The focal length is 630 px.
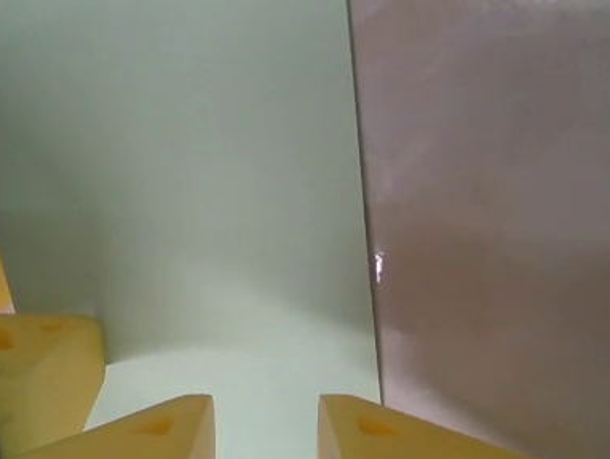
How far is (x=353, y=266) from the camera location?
99 millimetres

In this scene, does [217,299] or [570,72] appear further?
[217,299]

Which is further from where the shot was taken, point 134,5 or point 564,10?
point 134,5

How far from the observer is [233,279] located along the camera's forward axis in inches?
4.49

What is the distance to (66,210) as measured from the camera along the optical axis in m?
0.134

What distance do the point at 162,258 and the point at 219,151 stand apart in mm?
29

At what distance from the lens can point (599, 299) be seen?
0.079m

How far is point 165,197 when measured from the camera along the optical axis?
116 millimetres

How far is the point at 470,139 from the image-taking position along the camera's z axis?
81 millimetres

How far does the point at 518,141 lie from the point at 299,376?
58 mm

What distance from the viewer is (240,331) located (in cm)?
11.8

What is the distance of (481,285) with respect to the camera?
87mm

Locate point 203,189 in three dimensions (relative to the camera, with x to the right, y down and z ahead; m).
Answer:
(-0.018, -0.007, 0.110)

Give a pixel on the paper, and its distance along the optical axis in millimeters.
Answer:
(154, 83), 108 millimeters

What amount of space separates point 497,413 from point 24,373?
0.072 meters

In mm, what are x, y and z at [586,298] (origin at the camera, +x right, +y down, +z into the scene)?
(34, 8, 80)

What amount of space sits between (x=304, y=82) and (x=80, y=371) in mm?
73

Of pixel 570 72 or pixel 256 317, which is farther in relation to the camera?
pixel 256 317
